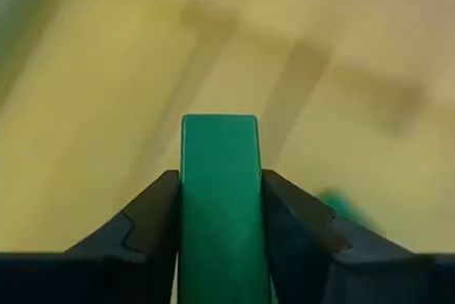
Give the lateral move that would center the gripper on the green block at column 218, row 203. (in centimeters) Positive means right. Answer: -0.2
